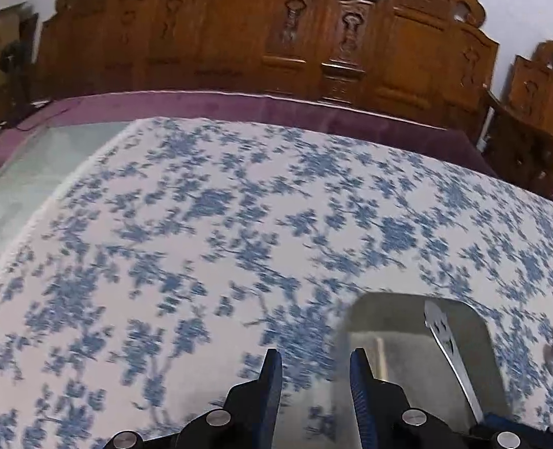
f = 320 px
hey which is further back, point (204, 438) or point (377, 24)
point (377, 24)
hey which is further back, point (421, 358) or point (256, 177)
point (256, 177)
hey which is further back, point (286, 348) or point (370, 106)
point (370, 106)
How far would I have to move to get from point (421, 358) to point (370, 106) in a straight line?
1067 mm
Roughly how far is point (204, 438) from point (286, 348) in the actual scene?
181 mm
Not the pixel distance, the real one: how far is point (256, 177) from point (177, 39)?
1028 mm
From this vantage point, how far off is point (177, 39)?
1075 mm
